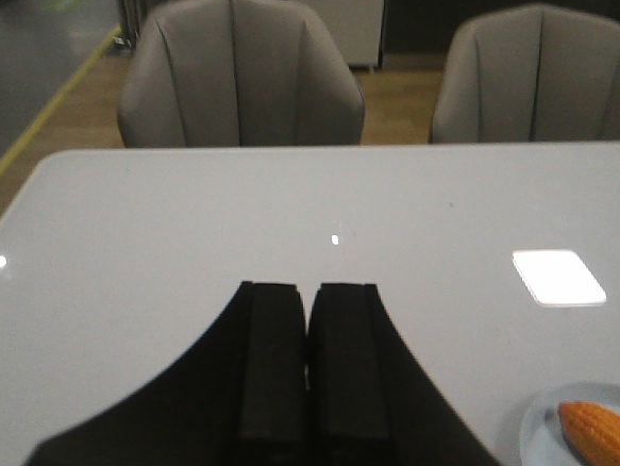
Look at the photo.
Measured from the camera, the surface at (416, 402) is 3 inches away.
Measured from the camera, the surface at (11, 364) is 20 inches away.
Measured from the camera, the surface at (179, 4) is 41 inches away.
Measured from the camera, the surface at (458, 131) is 39 inches away.
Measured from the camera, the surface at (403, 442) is 3 inches away.
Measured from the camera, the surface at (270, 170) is 32 inches away.
